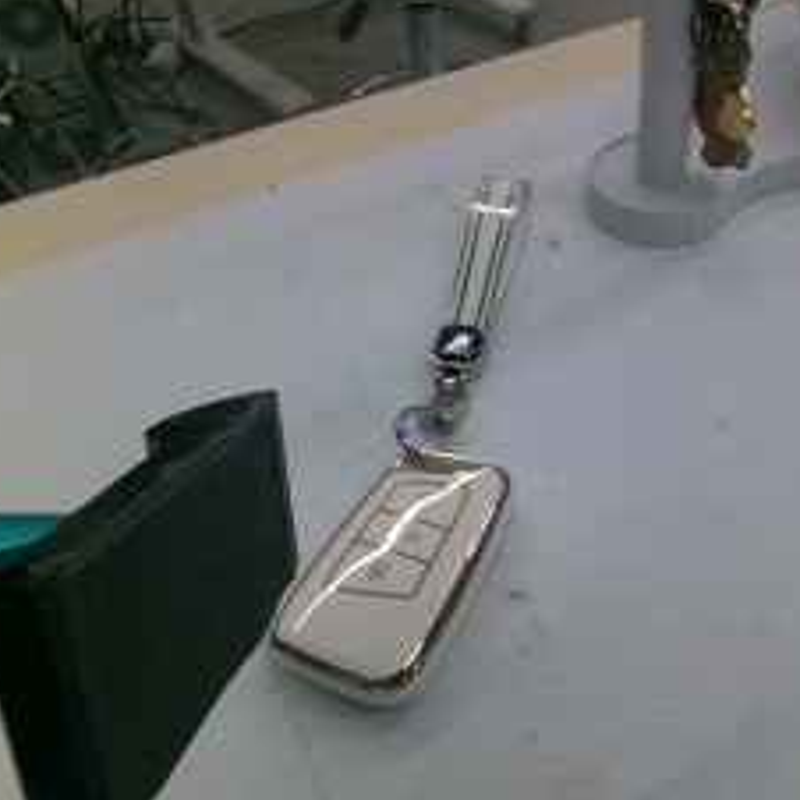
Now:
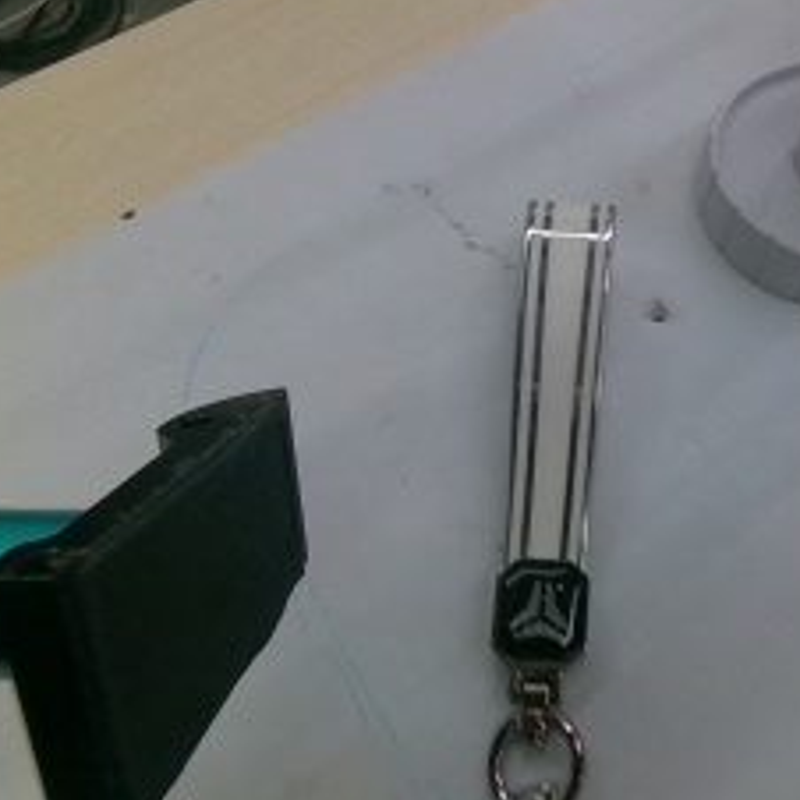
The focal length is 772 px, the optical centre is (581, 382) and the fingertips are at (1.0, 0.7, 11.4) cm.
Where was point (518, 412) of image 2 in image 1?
[459, 274]
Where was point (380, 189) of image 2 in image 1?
[410, 184]
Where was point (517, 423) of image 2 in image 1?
[458, 277]
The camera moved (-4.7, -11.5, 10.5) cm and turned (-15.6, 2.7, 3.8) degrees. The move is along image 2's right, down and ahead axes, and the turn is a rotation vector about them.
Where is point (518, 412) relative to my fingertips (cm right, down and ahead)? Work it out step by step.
Match in image 1: (459, 274)
Lens distortion: small
With the camera's turn undone = (459, 274) rotated by (15.6, -2.7, -3.8) degrees = (395, 54)
Shift in y = 54 − 412 = -358 px
Pixels from centre = 54 − 382 = -328 px
Depth = (focal length × move down − pixels from centre × move ahead) ÷ shift = (772 × (-11.5) − (-328) × 10.5) ÷ (-358) = (-8878 − (-3444)) ÷ (-358) = -5434 ÷ (-358) = 15.2 cm
Right of the camera = (x − centre x) × depth ÷ focal length = (518 − 581) × 15.2 ÷ 772 = -1.2 cm
Down from the camera = (y − centre y) × depth ÷ focal length = (412 − 382) × 15.2 ÷ 772 = 0.6 cm
From the fingertips = (right, down, depth) − fingertips = (-1.2, 0.6, 15.2) − (1.0, 0.7, 11.4) = (-2.2, -0.1, 3.8) cm
Would the fingertips close on that exact spot? no
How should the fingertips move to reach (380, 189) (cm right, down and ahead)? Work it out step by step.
Match in image 1: (410, 184)
Lens distortion: small
With the camera's turn undone = (410, 184) rotated by (15.6, -2.7, -3.8) degrees = (327, -52)
Shift in y = -52 − 189 = -241 px
Pixels from centre = -52 − 382 = -434 px
Depth = (focal length × move down − pixels from centre × move ahead) ÷ shift = (772 × (-11.5) − (-434) × 10.5) ÷ (-241) = (-8878 − (-4557)) ÷ (-241) = -4321 ÷ (-241) = 17.9 cm
Right of the camera = (x − centre x) × depth ÷ focal length = (380 − 581) × 17.9 ÷ 772 = -4.7 cm
Down from the camera = (y − centre y) × depth ÷ focal length = (189 − 382) × 17.9 ÷ 772 = -4.5 cm
From the fingertips = (right, down, depth) − fingertips = (-4.7, -4.5, 17.9) − (1.0, 0.7, 11.4) = (-5.7, -5.2, 6.5) cm
Would the fingertips close on that exact spot? no
